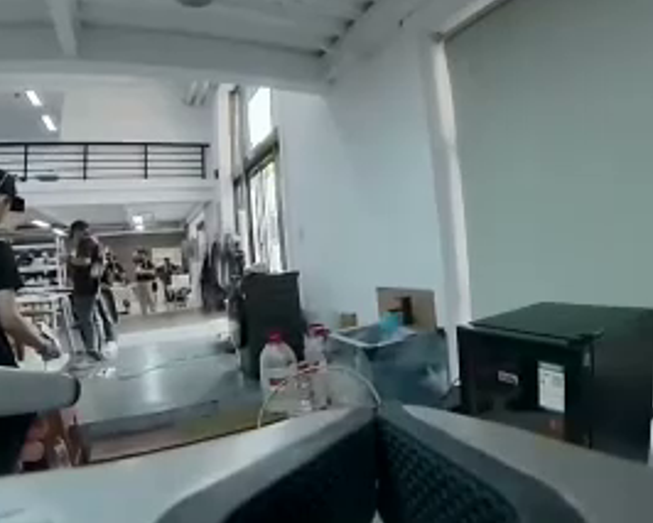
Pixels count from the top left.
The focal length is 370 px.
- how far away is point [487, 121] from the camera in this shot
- About 72.4 inches.
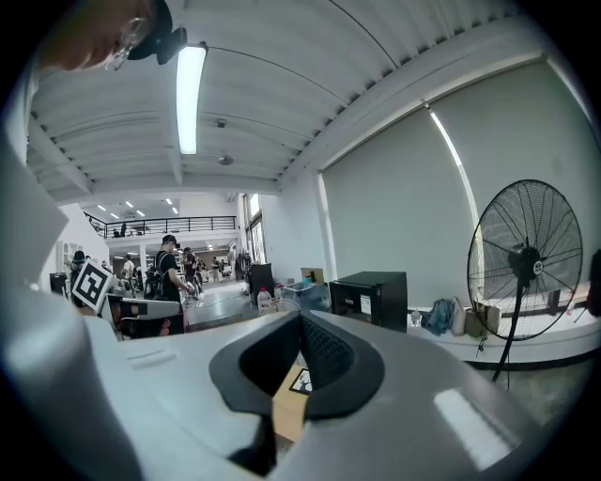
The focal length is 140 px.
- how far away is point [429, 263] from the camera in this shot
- About 43.2 inches.
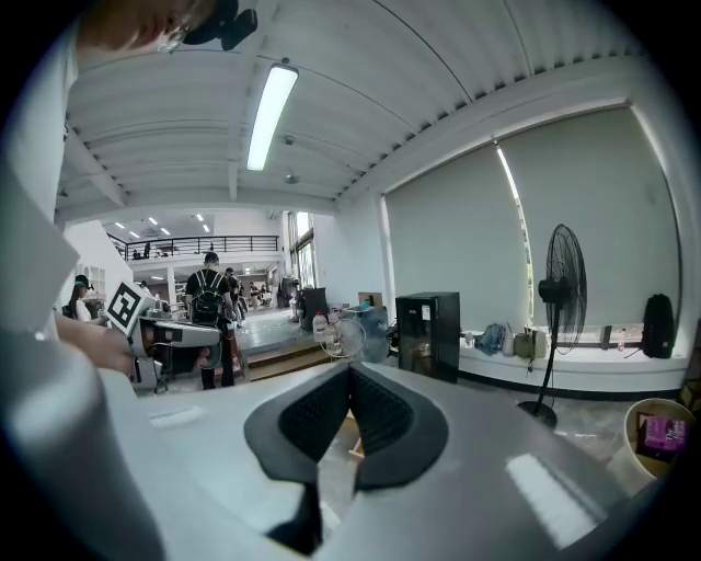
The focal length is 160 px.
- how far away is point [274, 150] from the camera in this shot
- About 64.4 inches.
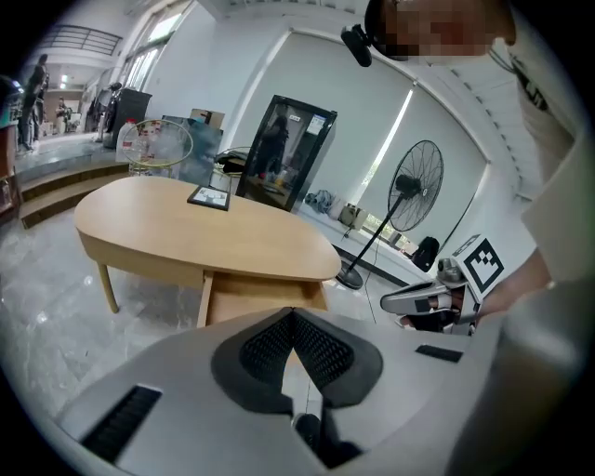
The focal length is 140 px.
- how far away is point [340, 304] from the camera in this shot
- About 41.3 inches.
